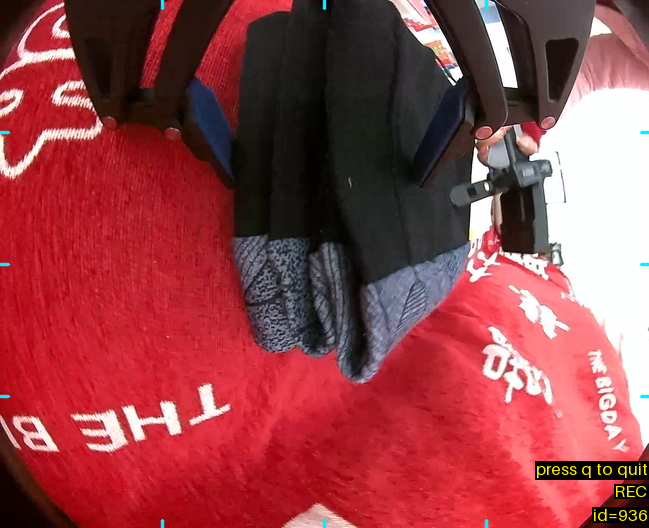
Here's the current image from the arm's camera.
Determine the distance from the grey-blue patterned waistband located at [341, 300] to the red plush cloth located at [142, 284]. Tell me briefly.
Roughly 0.082 metres.
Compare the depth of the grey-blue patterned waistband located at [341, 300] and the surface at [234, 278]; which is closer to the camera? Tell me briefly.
The grey-blue patterned waistband located at [341, 300] is closest.
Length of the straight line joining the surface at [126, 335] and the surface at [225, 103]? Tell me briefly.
Around 0.116 metres.
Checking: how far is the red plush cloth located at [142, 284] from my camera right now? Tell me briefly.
The red plush cloth located at [142, 284] sits about 0.082 metres away.
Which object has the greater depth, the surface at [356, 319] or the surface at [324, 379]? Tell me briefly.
The surface at [324, 379] is more distant.
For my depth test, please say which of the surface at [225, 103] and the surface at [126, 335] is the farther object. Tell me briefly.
The surface at [225, 103], it's more distant.
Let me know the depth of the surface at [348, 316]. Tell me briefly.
0.085 metres or so.
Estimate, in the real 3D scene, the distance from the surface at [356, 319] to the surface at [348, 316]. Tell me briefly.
The distance is about 0.003 metres.
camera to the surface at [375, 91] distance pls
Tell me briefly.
0.097 metres or so.
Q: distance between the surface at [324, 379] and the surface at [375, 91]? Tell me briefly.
They're about 0.195 metres apart.
